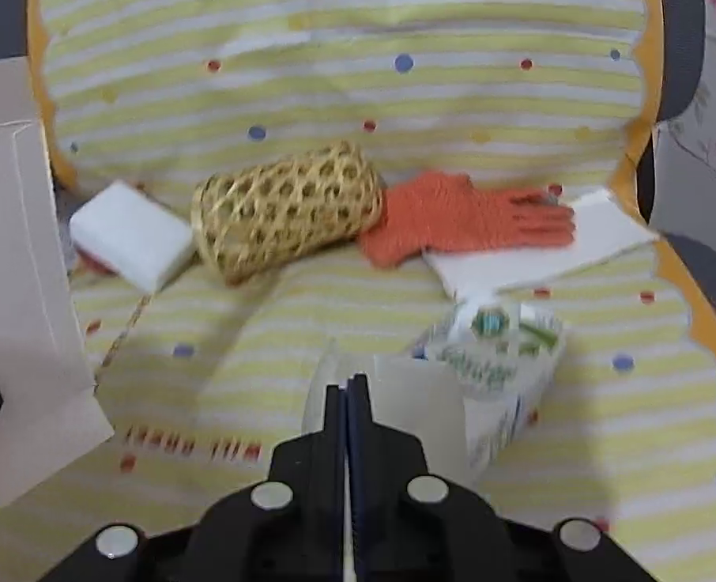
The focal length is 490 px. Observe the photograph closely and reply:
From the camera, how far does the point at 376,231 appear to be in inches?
15.05

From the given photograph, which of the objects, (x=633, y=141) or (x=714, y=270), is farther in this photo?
(x=633, y=141)

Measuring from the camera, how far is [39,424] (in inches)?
6.77

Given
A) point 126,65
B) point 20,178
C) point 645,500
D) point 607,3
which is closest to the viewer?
point 20,178

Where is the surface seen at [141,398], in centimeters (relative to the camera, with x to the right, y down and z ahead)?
(-13.8, 7.0, 28.5)

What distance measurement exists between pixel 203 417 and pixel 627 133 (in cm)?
40.9

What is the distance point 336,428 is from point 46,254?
0.462 ft

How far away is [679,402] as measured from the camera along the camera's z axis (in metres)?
0.240

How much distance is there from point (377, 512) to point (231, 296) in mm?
319

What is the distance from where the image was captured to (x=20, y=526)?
0.715 feet

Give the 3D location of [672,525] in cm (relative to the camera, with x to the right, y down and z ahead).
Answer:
(15.9, 11.8, 18.6)

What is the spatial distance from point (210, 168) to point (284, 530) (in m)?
0.389

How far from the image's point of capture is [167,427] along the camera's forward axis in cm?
26.5

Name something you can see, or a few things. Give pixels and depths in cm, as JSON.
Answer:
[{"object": "woven basket tube", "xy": [291, 210], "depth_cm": 34.6}, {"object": "white sheet", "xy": [561, 252], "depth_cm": 37.4}, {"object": "orange glove", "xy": [457, 223], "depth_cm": 38.7}, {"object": "white foam block", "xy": [129, 232], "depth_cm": 38.2}, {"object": "small printed carton", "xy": [491, 373], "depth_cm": 24.1}]

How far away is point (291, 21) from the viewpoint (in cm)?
33.8

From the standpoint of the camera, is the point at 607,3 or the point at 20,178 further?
the point at 607,3

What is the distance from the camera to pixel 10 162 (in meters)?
0.141

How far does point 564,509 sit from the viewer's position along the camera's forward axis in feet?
0.687
